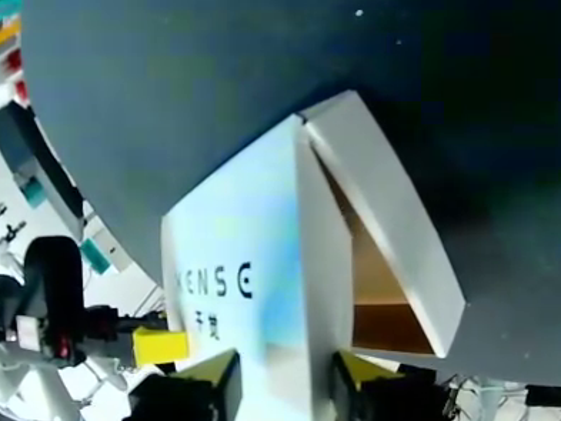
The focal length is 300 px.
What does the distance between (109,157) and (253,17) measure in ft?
1.06

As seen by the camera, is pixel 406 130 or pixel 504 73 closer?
pixel 504 73

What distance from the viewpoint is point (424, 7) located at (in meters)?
0.08

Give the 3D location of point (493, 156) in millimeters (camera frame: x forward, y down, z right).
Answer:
(100, -25, 88)

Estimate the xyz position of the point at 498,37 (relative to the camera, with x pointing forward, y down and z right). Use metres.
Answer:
(0.072, -0.064, 0.076)

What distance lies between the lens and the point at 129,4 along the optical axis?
0.16 meters

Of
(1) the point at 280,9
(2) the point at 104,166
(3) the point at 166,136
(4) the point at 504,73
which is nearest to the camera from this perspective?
(4) the point at 504,73

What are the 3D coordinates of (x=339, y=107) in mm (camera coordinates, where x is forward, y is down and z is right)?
(109, -40, 22)

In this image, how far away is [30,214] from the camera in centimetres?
218.9

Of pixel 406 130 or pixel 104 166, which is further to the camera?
pixel 104 166

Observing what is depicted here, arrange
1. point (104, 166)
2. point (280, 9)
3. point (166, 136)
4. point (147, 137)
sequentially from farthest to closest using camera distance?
1. point (104, 166)
2. point (147, 137)
3. point (166, 136)
4. point (280, 9)

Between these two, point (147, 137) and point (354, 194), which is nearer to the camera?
point (354, 194)

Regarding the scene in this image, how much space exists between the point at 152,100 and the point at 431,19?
0.688 ft

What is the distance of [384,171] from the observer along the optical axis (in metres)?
0.12

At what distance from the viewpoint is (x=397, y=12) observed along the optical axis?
0.09m

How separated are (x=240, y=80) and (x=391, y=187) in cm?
10.1

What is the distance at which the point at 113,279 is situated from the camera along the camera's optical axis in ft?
8.81

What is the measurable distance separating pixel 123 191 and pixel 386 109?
1.316ft

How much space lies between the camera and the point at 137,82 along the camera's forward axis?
21.3 centimetres

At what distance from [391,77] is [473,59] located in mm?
36

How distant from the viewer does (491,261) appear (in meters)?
0.13

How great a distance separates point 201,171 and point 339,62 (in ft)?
0.51

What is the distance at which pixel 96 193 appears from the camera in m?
0.54
